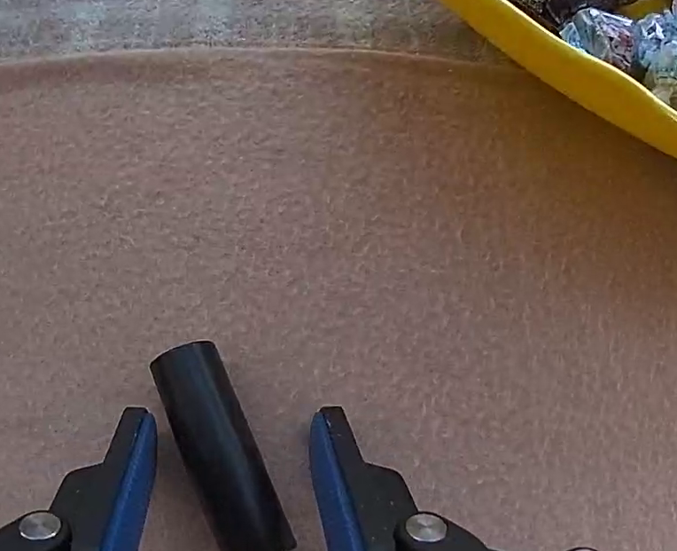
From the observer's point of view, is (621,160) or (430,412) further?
(621,160)

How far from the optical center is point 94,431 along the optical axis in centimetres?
12.2

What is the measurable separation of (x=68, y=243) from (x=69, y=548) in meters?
0.10

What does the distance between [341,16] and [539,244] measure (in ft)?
0.33

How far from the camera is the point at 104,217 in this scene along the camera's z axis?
0.465ft

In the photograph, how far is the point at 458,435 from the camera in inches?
5.08

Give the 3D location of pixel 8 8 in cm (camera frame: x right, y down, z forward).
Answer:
(-12.7, -11.0, 17.2)

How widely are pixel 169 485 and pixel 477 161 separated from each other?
0.12 meters

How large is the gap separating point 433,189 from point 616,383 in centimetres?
7.5

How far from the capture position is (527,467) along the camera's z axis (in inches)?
5.01

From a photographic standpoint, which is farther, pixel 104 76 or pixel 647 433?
pixel 104 76

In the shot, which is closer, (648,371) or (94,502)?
(94,502)

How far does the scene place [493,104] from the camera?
16.4 cm

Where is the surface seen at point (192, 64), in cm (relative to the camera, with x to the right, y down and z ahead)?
(-4.4, -6.8, 16.1)

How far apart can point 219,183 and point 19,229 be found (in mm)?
61

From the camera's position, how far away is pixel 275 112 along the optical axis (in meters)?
0.16

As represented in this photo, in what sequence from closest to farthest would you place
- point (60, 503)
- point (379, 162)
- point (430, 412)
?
point (60, 503)
point (430, 412)
point (379, 162)

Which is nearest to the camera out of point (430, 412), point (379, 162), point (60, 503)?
point (60, 503)

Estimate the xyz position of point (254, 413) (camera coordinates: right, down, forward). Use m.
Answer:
(-0.019, 0.033, 0.127)

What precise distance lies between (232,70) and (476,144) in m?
0.08

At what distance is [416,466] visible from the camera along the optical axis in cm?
12.6

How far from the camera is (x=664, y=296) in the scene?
0.15 metres

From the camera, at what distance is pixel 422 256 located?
0.14 metres
